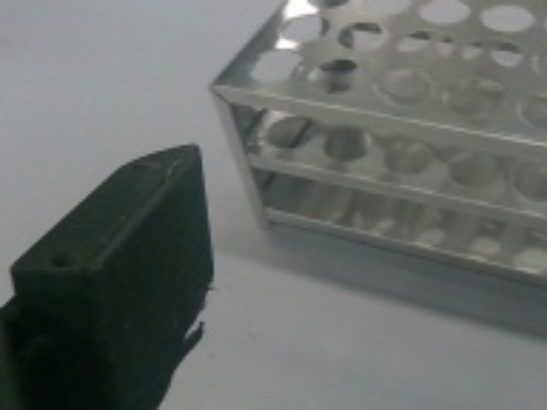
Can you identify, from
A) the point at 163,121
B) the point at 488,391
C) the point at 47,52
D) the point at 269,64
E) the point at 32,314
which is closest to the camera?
the point at 32,314

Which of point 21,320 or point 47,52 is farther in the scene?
point 47,52

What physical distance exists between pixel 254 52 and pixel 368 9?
45mm

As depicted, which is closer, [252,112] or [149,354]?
[149,354]

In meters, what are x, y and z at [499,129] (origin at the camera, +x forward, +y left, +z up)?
(0.170, -0.065, 0.022)

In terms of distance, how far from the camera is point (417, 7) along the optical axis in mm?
221

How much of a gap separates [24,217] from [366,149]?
0.548 feet

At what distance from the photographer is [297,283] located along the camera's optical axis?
24.0 cm

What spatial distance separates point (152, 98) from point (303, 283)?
156mm

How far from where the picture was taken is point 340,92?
19.7 cm

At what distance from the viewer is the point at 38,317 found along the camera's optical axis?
0.074m

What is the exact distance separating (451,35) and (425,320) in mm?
101

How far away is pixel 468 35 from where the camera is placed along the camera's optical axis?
0.203m

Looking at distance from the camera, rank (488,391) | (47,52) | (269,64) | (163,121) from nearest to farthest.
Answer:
(488,391) < (269,64) < (163,121) < (47,52)

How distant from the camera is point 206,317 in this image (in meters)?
0.238

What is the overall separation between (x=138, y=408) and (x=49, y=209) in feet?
0.766

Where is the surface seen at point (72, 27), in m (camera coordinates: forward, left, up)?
(0.414, 0.123, 0.113)

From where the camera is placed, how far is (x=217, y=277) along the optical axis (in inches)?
9.86

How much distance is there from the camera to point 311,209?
248 mm

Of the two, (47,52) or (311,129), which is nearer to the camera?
(311,129)

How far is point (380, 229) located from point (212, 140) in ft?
0.362

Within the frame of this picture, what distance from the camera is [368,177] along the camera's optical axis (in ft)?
0.681

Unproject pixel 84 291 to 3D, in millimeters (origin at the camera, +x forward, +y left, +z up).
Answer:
(72, 20, -9)
